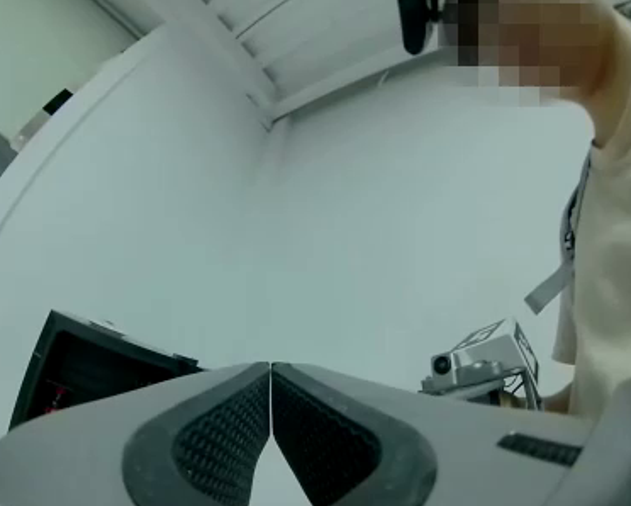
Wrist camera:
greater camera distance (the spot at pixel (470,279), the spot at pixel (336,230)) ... The spot at pixel (336,230)
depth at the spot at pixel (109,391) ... 57.6 centimetres
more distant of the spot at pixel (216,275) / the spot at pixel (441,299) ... The spot at pixel (216,275)
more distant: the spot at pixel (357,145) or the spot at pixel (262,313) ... The spot at pixel (357,145)
